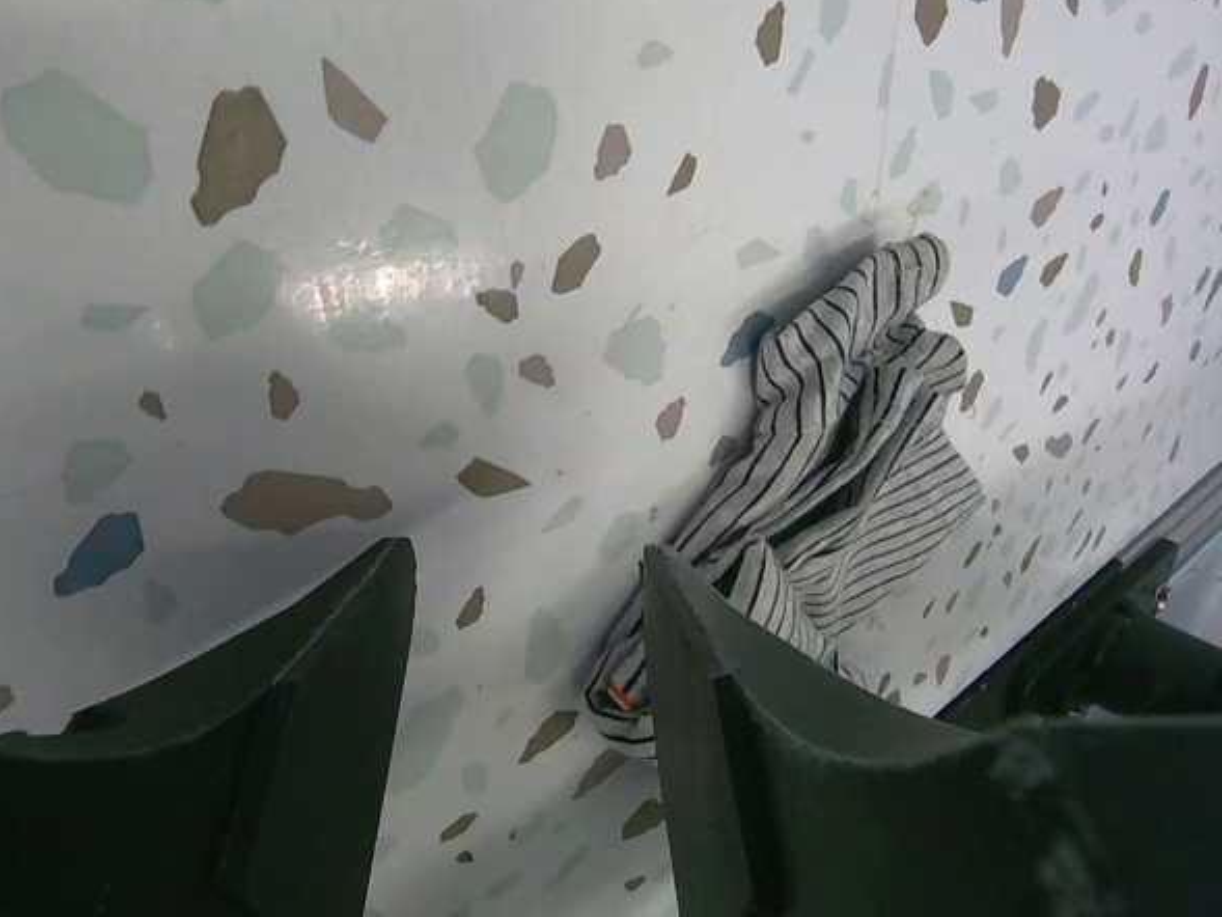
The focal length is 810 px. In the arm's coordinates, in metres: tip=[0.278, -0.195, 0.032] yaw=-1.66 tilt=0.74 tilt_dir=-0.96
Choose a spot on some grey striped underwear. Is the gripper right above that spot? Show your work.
Grey striped underwear: at (851, 486)
Going straight down, the gripper lands at: (462, 507)
Offset right in the picture ≈ 0.109 m
Offset up in the picture ≈ -0.019 m, after correcting for the viewing angle (in raw pixels, the point is above the landing spot)
Picture right, in the arm's axes = (cos(yaw), sin(yaw)) = (cos(-1.66), sin(-1.66)) = (-0.089, -0.996)
Picture up, in the arm's axes = (-sin(yaw), cos(yaw)) = (0.996, -0.089)
Move = offset right · picture right + offset up · picture up = 0.109 · (-0.089, -0.996) + (-0.019) · (0.996, -0.089) = (-0.029, -0.107) m
Target = tip + move = (0.278, -0.195) + (-0.029, -0.107) = (0.249, -0.302) m
Length of the move = √((-0.029)² + (-0.107)²) = 0.111 m
Lined up (within 0.02 m)? 0.111 ≥ 0.02, so no
